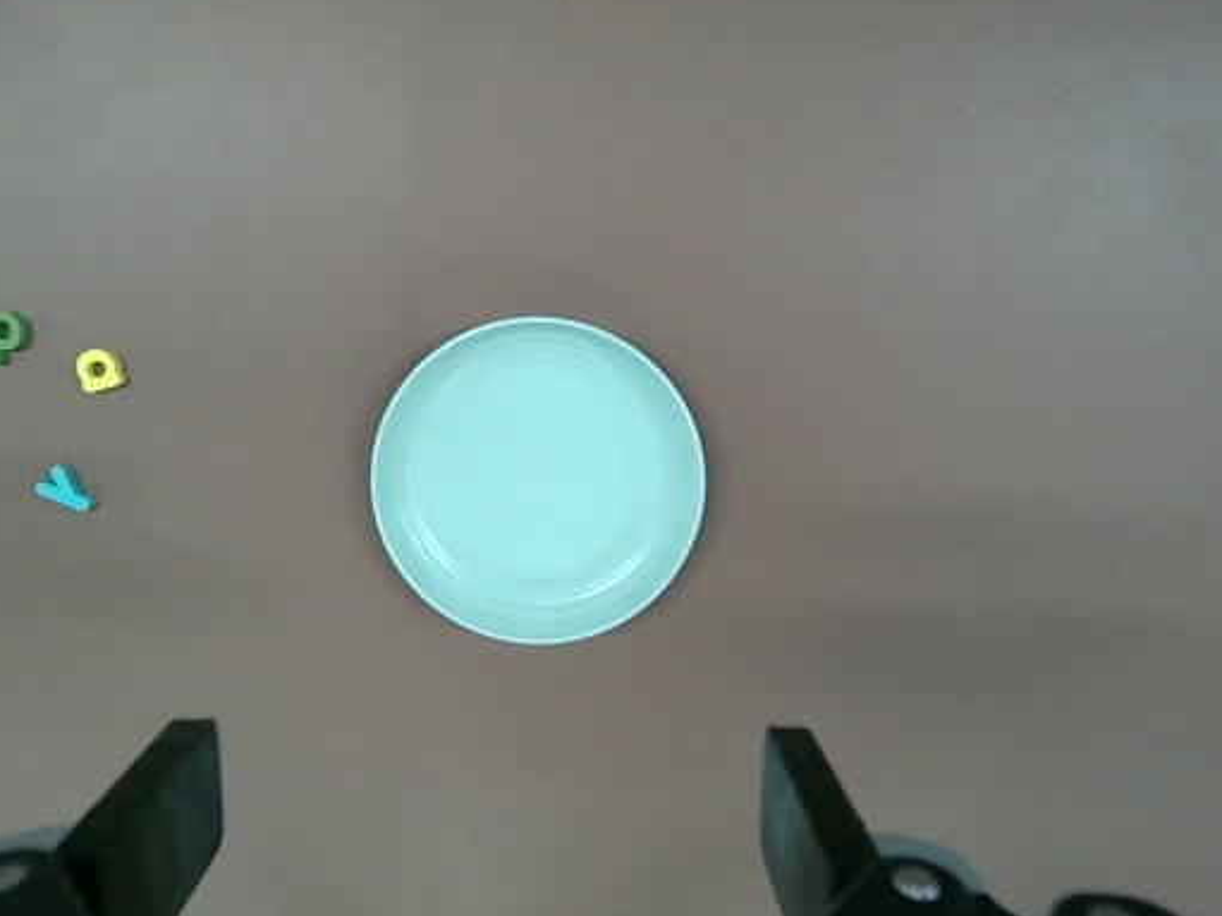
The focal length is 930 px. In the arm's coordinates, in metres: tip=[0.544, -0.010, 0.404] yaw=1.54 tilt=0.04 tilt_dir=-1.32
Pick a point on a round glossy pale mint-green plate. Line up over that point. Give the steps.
Round glossy pale mint-green plate: at (536, 448)
Spot straight below the gripper: (560, 424)
Error right in the image ≈ -0.015 m
Error up in the image ≈ -0.014 m
Image right, in the arm's axes = (cos(yaw), sin(yaw)) = (cos(1.54), sin(1.54)) = (0.031, 1.000)
Image up, in the arm's axes = (-sin(yaw), cos(yaw)) = (-1.000, 0.031)
Move = error right * image right + error up * image up = -0.015 * (0.031, 1.000) + (-0.014) * (-1.000, 0.031) = (0.014, -0.015) m
New position = tip + move = (0.544, -0.010) + (0.014, -0.015) = (0.558, -0.025) m
Distance to move = sqrt(0.014^2 + (-0.015)^2) = 0.021 m
Lined up to begin with (within 0.02 m)? 0.021 >= 0.02, so no
